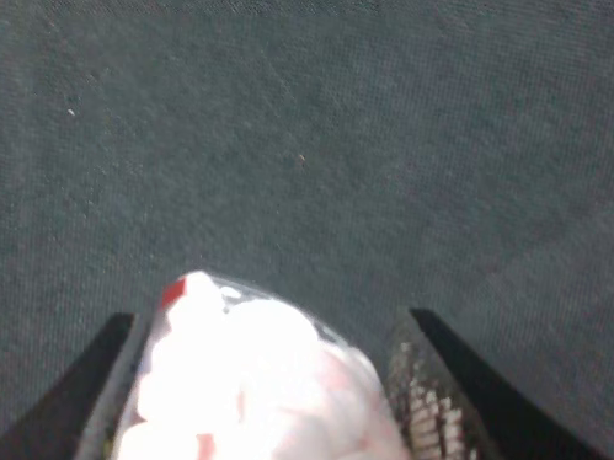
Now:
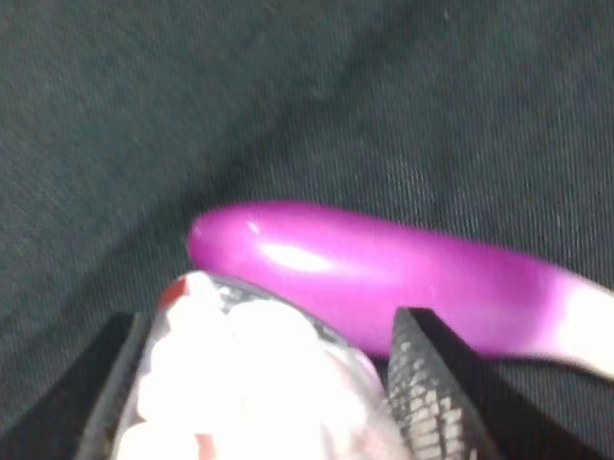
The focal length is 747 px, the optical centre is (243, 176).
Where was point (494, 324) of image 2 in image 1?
out of view
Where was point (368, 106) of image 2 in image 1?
hidden
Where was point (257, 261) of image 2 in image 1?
out of view
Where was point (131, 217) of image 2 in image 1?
hidden
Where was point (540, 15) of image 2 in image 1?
out of view
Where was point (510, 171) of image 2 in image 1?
out of view
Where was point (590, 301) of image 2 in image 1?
out of view
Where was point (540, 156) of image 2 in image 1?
out of view
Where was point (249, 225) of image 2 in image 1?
out of view
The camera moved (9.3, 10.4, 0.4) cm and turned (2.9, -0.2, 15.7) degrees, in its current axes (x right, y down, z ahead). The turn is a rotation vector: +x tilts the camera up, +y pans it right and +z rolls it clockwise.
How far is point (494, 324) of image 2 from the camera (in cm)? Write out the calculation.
Same point in image 1: out of view, so can't triangulate
Depth ≈ 25.7 cm
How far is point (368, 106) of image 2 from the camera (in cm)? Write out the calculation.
Same point in image 1: hidden, so can't triangulate
Depth ≈ 29.5 cm
